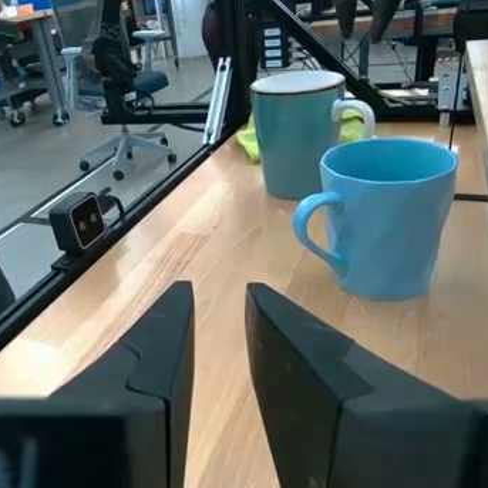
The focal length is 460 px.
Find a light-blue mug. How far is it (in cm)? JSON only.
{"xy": [386, 195], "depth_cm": 29.0}
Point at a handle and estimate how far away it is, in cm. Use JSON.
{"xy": [326, 198], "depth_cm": 31.5}
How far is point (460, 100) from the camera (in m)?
0.628
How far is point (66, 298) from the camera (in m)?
0.401
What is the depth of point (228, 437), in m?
0.251
